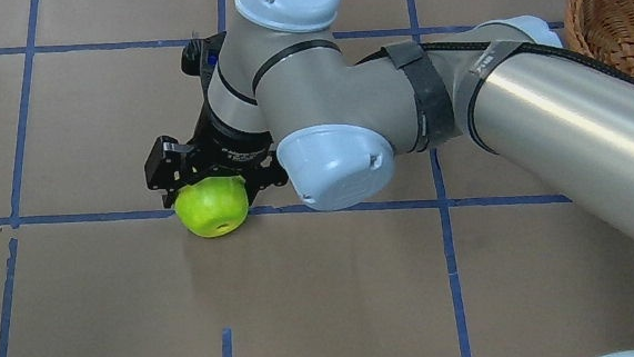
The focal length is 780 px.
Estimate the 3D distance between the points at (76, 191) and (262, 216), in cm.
22.0
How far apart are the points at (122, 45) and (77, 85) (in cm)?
7.9
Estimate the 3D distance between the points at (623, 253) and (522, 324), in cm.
14.2
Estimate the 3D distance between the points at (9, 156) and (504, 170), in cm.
58.1
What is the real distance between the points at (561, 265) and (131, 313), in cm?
46.6
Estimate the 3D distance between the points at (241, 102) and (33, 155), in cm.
36.1
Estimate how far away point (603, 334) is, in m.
0.804
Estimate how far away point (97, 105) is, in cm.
95.3
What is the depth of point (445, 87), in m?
0.559
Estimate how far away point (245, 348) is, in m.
0.813
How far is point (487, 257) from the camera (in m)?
0.845
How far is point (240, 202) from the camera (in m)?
0.822
